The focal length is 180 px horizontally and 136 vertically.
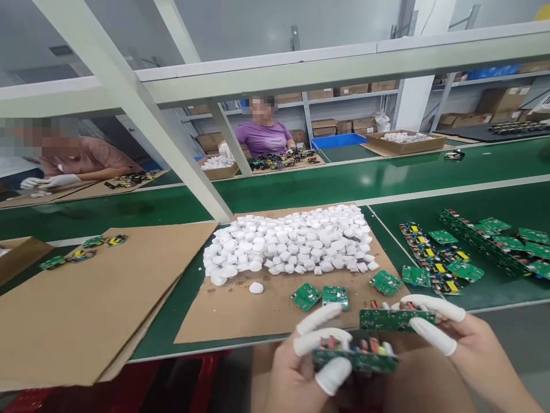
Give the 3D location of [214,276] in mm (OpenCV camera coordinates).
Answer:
(-110, 178, 376)

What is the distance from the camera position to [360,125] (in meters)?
2.829

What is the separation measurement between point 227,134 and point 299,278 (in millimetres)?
766

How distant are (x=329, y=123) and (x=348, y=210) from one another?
3.145m

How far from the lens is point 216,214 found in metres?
0.539

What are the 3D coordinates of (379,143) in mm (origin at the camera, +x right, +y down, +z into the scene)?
(601, -483, 928)

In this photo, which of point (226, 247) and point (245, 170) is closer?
point (226, 247)

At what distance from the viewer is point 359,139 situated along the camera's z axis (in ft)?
5.475

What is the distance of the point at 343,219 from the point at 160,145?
1.369ft

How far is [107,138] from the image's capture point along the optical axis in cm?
600.4

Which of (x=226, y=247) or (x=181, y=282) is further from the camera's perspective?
(x=181, y=282)

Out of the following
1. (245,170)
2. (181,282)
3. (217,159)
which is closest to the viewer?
(181,282)

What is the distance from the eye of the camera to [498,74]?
1728mm

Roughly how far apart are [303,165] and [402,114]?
2.998 m

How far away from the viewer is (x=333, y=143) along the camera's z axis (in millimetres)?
1844

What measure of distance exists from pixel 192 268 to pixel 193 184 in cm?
25.3

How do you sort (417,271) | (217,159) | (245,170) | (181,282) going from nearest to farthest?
(417,271), (181,282), (245,170), (217,159)

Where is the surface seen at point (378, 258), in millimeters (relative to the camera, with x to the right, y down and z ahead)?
(212, 141, 336)

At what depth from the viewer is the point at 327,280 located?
324mm

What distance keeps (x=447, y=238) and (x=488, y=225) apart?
0.118 meters

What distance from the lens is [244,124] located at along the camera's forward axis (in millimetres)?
1246

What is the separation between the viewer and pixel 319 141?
1917mm

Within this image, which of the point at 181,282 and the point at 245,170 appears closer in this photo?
the point at 181,282
